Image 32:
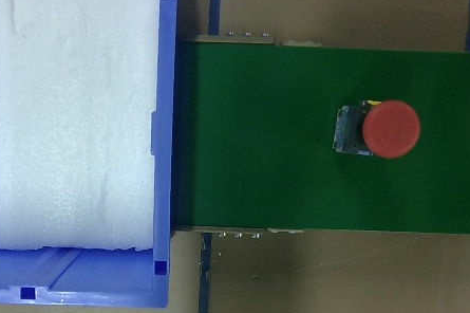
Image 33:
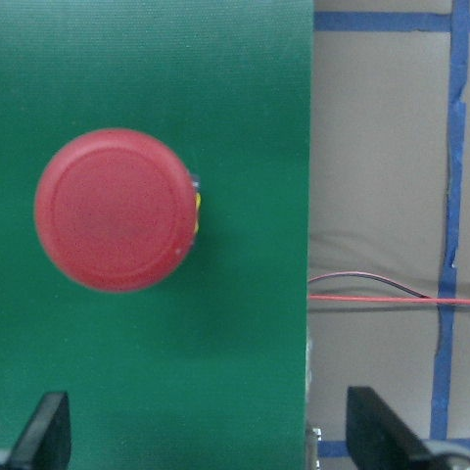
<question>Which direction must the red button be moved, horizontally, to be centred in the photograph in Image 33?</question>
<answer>right</answer>
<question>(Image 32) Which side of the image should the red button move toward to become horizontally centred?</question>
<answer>left</answer>
